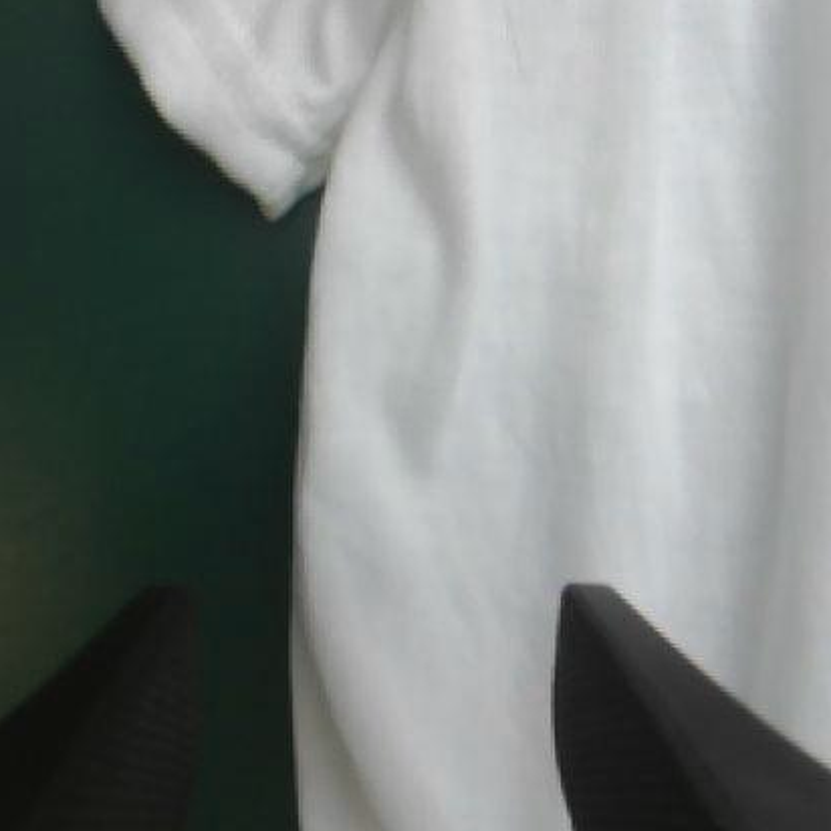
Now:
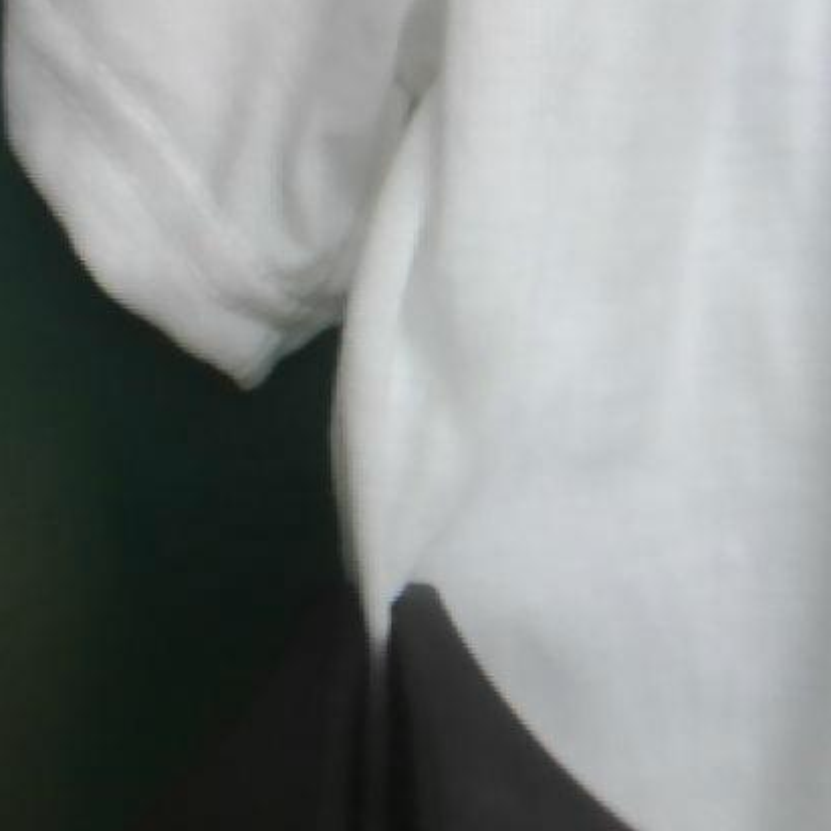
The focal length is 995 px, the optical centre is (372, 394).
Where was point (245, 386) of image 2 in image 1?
[269, 214]
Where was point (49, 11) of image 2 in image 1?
out of view
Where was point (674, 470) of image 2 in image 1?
[632, 313]
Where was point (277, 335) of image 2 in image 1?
[301, 166]
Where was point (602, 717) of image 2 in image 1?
[560, 517]
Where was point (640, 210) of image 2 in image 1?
[611, 88]
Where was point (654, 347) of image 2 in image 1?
[618, 205]
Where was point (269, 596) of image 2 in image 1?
[283, 401]
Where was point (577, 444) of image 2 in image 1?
[549, 282]
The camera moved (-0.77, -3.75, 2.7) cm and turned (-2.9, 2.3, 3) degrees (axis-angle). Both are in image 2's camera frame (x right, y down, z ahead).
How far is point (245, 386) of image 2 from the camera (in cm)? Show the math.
Same point in image 1: (269, 214)
Lens distortion: small
With the camera's turn undone = (269, 214) rotated by (2.9, -2.3, -3) degrees = (216, 167)
Shift in y = 167 − 386 = -219 px
Pixels from centre = 167 − 394 = -227 px
Depth = (focal length × move down − pixels from centre × move ahead) ÷ shift = (995 × (-3.75) − (-227) × 2.7) ÷ (-219) = (-3731.25 − (-612.9)) ÷ (-219) = -3118.35 ÷ (-219) = 14.2 cm
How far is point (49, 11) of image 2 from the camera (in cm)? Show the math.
Same point in image 1: out of view, so can't triangulate
Estimated depth ≈ 13.0 cm
